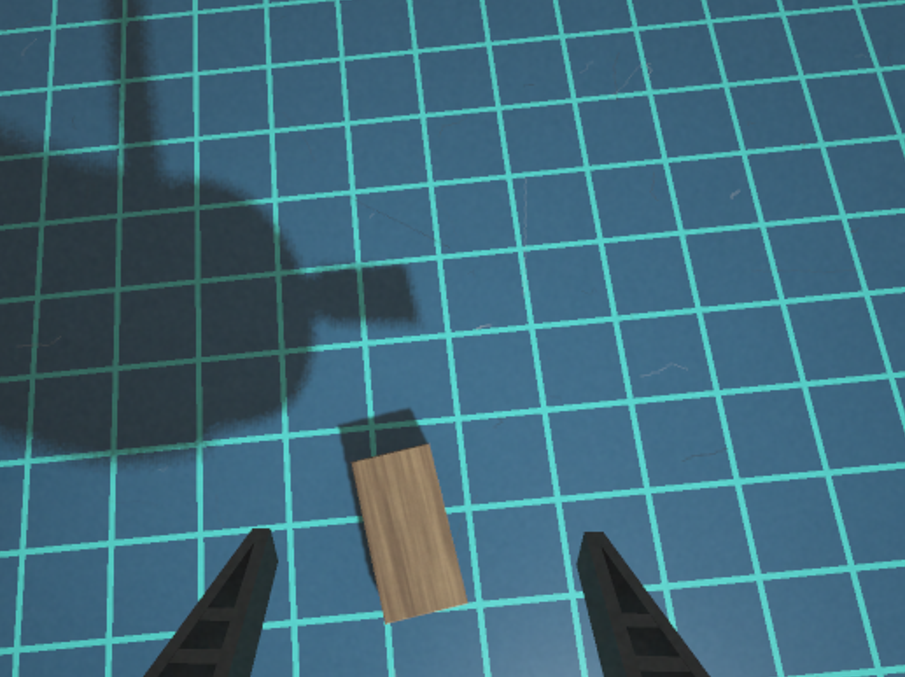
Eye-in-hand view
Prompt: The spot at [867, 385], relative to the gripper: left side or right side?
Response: right

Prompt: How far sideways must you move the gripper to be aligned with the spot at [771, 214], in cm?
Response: 15.1 cm to the right

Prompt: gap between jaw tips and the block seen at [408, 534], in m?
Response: 0.081 m

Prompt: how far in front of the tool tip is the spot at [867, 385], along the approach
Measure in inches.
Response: 4.2 in

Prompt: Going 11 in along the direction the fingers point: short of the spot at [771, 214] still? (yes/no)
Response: no

